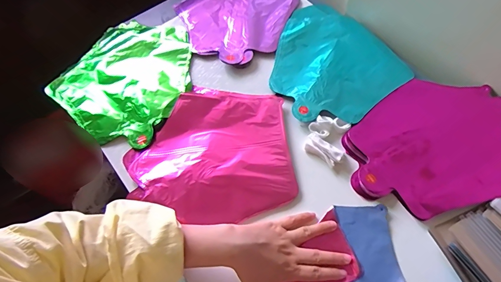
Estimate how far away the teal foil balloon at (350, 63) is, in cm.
57.4
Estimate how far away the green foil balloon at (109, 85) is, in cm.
58.0
